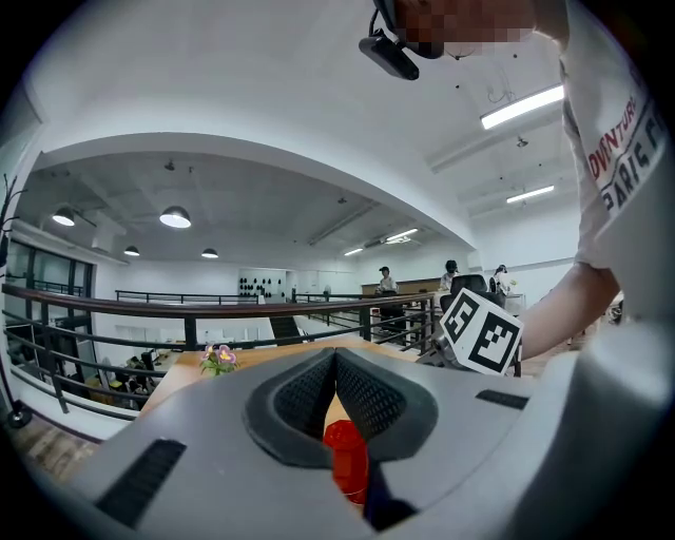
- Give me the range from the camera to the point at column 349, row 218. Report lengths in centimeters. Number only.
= 434.2
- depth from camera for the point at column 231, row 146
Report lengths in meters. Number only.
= 0.854
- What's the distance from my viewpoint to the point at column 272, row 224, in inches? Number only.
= 181.5
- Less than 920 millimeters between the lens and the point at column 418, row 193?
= no
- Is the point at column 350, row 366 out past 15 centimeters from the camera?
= no
